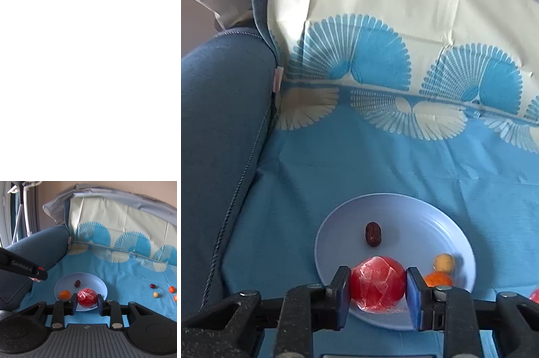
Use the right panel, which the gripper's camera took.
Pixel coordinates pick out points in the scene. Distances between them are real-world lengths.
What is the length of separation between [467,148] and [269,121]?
402mm

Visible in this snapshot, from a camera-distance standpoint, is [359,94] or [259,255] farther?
[359,94]

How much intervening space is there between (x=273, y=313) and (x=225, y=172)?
0.970 feet

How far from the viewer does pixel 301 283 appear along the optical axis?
0.32m

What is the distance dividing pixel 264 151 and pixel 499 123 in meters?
0.54

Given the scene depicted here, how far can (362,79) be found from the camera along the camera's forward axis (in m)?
0.63

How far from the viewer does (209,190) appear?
0.30m

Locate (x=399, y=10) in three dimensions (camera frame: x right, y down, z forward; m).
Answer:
(0.077, -0.360, 0.560)

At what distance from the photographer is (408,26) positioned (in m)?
0.58

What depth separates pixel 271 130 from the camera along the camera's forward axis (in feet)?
1.87

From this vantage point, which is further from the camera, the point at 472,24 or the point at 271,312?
the point at 472,24

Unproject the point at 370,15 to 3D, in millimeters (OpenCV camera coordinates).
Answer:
(17, -345, 562)

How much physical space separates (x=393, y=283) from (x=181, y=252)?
0.20m

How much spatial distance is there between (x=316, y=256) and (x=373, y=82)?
1.438 feet

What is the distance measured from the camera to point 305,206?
0.42m

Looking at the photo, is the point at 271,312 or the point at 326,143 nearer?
the point at 271,312

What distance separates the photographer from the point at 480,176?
521 mm

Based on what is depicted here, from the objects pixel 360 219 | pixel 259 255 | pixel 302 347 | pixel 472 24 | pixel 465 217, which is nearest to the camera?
pixel 302 347

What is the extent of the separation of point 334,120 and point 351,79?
0.349 feet

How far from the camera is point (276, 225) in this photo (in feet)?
1.27

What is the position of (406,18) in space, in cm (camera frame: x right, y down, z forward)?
(9.2, -34.5, 57.0)

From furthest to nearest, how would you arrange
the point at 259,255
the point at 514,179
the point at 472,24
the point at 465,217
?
the point at 472,24 → the point at 514,179 → the point at 465,217 → the point at 259,255

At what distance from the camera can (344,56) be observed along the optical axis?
0.60 meters
